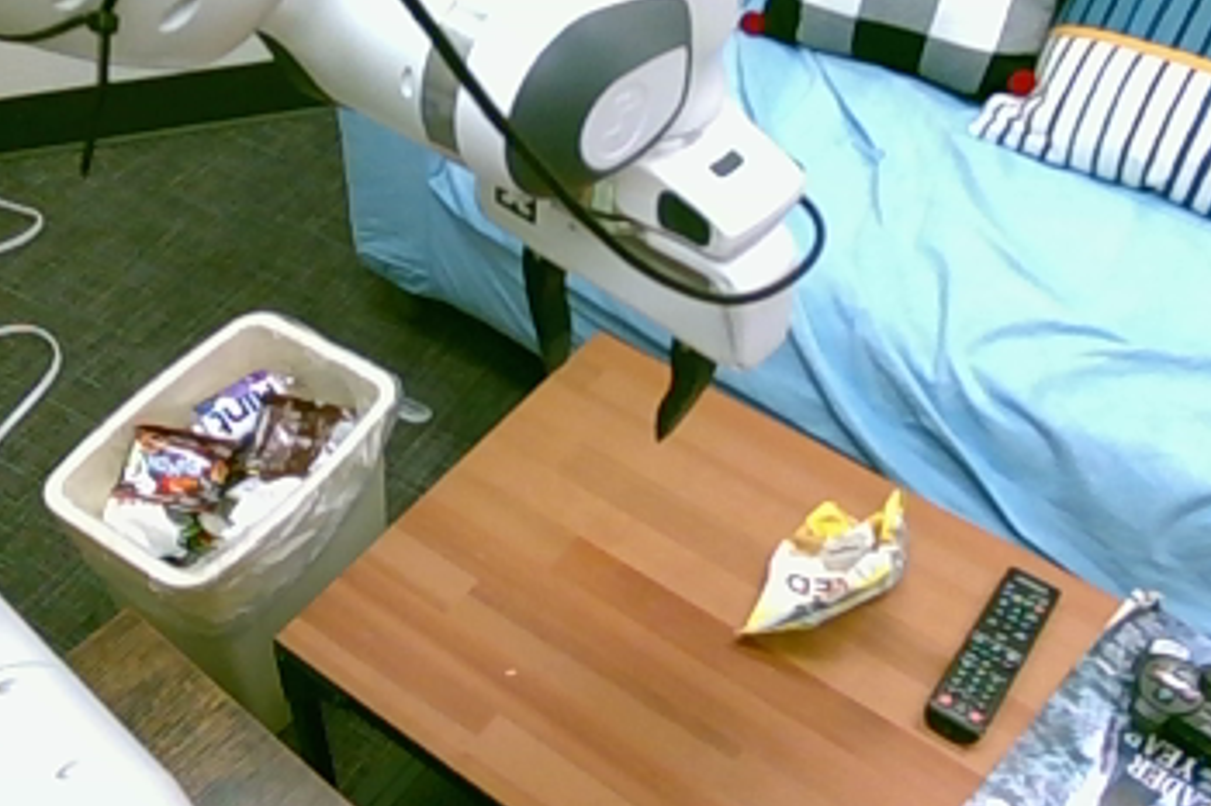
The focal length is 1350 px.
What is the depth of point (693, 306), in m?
0.70
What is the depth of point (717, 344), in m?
0.70
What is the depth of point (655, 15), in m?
0.56
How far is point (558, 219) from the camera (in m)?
0.75
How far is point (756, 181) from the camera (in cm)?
65.4
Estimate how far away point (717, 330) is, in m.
0.70
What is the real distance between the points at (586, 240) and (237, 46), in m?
0.37
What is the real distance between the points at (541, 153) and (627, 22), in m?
0.06
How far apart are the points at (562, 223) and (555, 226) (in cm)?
0.7
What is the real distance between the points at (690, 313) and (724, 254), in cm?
5.8
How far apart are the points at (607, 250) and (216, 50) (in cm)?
37.0
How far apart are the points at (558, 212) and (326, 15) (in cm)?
20.4
